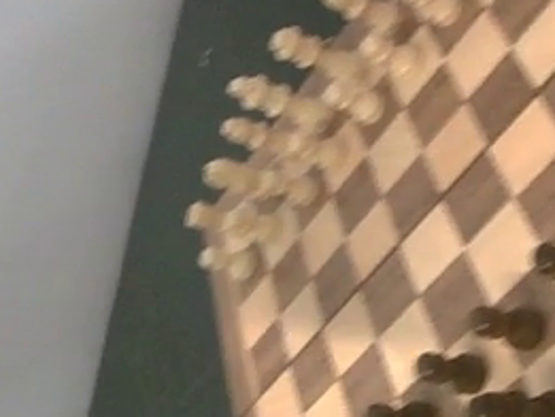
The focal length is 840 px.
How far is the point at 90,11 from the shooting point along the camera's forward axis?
0.784m

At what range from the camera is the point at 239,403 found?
445 mm

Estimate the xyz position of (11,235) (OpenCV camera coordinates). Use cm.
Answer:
(-21.9, 2.2, 74.3)

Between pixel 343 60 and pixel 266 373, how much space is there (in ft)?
0.533

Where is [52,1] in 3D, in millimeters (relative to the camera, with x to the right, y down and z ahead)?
(-193, -182, 768)

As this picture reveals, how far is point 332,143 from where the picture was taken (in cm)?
41.7

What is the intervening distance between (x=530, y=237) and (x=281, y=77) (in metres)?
0.286

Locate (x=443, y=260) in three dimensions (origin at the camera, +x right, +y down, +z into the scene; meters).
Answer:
(0.068, 0.021, 0.335)

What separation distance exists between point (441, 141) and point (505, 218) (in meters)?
0.058

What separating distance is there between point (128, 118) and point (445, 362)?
0.557 meters

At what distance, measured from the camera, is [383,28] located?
1.334 feet

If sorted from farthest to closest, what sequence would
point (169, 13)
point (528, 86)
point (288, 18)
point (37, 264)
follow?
point (169, 13), point (37, 264), point (288, 18), point (528, 86)

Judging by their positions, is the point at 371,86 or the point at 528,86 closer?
the point at 528,86

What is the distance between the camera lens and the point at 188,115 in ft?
2.196

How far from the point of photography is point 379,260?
371 mm

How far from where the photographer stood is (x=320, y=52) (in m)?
0.412

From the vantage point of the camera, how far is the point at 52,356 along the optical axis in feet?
2.476

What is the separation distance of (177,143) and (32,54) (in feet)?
0.581

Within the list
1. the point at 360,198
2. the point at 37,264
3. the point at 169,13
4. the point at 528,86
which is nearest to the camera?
the point at 528,86

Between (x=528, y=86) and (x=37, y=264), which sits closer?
(x=528, y=86)

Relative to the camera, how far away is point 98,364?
770mm

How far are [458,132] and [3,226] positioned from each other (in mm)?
498

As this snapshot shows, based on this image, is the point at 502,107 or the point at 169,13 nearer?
the point at 502,107
